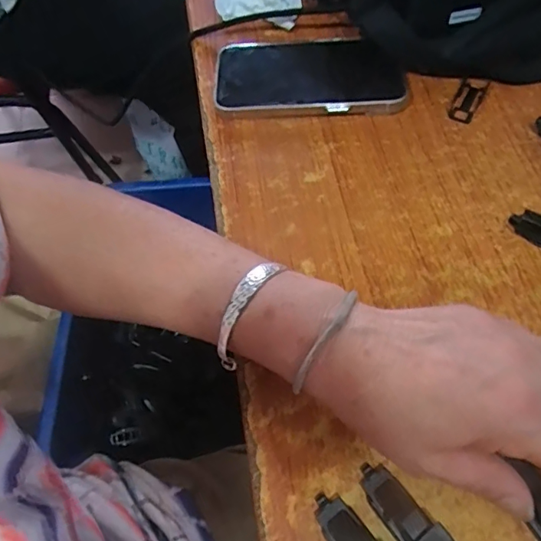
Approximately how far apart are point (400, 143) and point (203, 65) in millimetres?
183

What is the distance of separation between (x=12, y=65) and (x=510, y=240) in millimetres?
757

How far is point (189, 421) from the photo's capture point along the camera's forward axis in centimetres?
67.4

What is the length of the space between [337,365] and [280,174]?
0.579 feet

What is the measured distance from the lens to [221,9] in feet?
1.43

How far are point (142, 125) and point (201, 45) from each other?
1.778 feet

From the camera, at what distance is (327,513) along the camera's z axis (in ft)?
0.81

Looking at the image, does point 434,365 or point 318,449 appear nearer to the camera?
point 434,365

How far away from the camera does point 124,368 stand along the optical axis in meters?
0.66

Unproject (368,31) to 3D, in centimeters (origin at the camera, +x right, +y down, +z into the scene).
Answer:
(8.0, -19.5, 40.1)

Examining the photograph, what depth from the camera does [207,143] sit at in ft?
1.23

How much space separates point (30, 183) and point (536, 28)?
15.11 inches

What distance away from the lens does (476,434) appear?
8.09 inches

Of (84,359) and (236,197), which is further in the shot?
(84,359)

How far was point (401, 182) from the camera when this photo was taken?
349 millimetres

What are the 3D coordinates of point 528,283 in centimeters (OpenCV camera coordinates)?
(16.2, 0.8, 30.9)

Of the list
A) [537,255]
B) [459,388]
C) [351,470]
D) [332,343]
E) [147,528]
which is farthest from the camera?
[147,528]

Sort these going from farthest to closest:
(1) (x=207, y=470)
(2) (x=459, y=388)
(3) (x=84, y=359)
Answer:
(3) (x=84, y=359) > (1) (x=207, y=470) > (2) (x=459, y=388)

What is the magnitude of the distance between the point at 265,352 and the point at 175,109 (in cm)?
53.8

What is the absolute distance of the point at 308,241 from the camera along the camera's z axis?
0.33 metres

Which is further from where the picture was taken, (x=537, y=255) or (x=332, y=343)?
(x=537, y=255)

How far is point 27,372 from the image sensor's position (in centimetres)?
59.1

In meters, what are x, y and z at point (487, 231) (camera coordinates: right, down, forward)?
(0.145, -0.026, 0.327)
